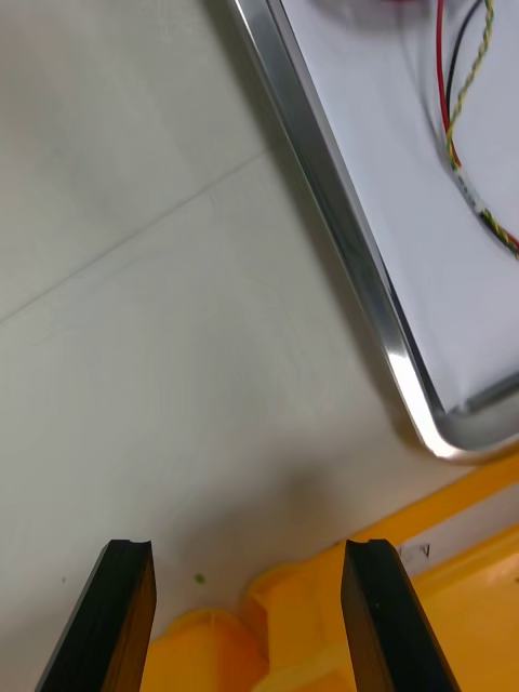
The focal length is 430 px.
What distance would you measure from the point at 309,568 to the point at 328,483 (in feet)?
0.199

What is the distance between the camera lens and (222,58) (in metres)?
0.170

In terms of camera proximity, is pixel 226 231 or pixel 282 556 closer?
pixel 226 231

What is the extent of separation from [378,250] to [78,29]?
0.505ft

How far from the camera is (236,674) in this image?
243 mm

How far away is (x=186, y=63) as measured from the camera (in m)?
0.169

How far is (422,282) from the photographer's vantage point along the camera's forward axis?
21.1cm

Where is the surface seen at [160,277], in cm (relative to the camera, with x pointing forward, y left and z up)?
(19.6, 4.1, 3.1)

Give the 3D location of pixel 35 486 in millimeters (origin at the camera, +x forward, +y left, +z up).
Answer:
(225, 114, -75)

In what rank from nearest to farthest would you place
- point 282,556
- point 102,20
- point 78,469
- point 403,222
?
point 102,20, point 403,222, point 78,469, point 282,556

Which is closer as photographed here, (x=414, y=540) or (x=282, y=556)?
(x=414, y=540)

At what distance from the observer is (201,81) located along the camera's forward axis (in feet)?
0.564

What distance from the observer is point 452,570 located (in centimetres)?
20.6

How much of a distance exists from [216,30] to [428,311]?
158 mm

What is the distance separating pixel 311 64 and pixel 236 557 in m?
0.260

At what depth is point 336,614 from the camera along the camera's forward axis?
8.77 inches

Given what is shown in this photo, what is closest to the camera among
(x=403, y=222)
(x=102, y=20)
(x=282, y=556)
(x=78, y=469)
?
(x=102, y=20)

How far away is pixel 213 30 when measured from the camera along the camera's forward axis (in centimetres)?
16.7

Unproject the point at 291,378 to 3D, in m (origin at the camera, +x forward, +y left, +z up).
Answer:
(0.221, -0.021, -0.017)

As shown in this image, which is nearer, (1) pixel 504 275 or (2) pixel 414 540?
(1) pixel 504 275

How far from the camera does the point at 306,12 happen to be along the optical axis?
0.168 m

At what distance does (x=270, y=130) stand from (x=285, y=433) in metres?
0.148
